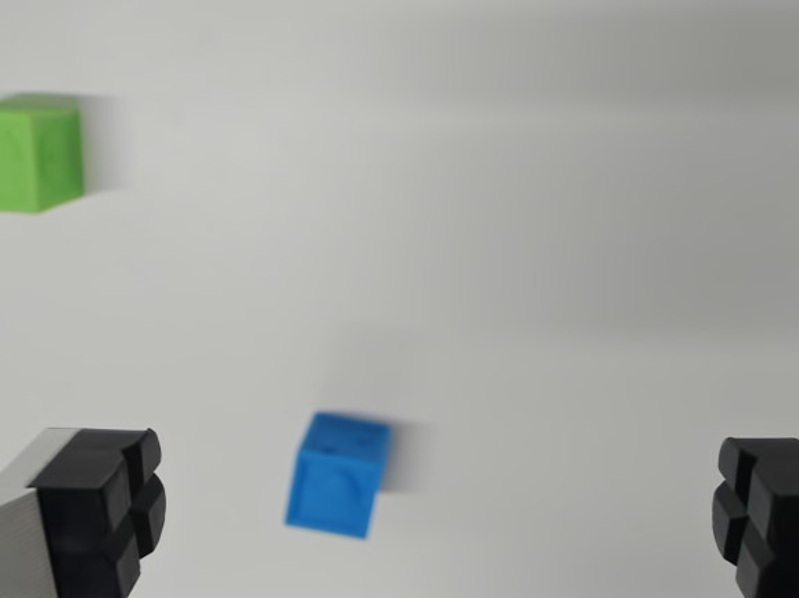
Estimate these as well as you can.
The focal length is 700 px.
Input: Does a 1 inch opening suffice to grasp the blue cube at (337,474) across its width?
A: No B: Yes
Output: A: No
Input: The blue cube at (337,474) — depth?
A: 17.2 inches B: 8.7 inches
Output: A: 17.2 inches
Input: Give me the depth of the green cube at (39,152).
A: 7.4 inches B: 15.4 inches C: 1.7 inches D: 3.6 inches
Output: B: 15.4 inches
